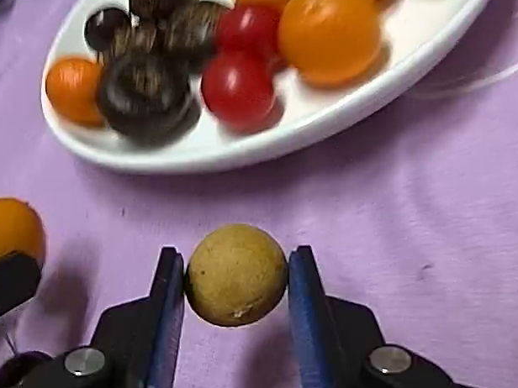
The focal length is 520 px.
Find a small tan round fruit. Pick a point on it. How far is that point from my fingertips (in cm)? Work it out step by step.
Where the fingertips would meet: pixel (242, 274), depth ≈ 12.9 cm
Small tan round fruit: pixel (237, 275), depth ≈ 12.0 cm
Forward = object depth - fingertip depth = 12.0 - 12.9 = -0.9 cm
Right of the fingertips ≈ -0.1 cm
Down from the fingertips ≈ -0.2 cm
Distance = √(forward² + right² + down²) = √((-0.9)² + (-0.1)² + (-0.2)²) = 0.9 cm
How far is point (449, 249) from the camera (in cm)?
14.5
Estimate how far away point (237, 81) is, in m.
0.197
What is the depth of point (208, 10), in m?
0.244
